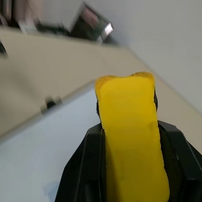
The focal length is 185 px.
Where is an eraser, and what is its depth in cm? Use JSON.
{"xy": [132, 140], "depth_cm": 7.9}
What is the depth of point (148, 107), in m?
0.09
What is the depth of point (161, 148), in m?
0.08
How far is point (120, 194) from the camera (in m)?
0.07
